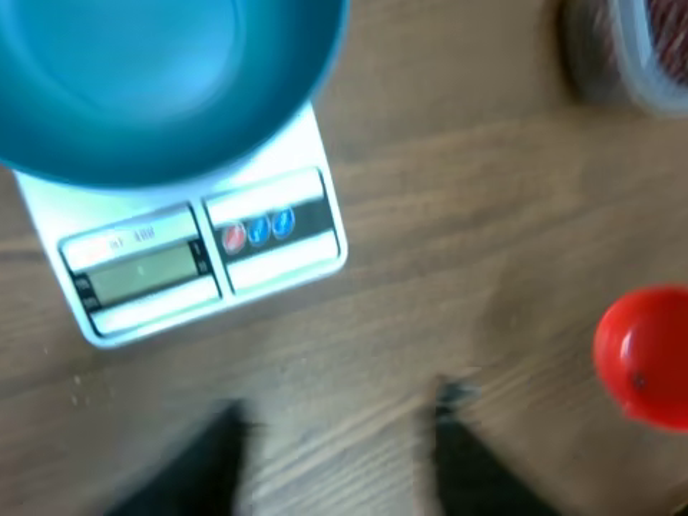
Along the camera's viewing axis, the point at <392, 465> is 32 cm out.
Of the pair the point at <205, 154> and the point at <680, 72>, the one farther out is the point at <680, 72>.
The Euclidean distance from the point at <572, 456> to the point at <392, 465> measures 16 cm.
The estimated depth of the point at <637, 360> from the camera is 23 cm.
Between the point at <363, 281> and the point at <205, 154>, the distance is 14 cm.
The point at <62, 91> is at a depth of 21 cm.
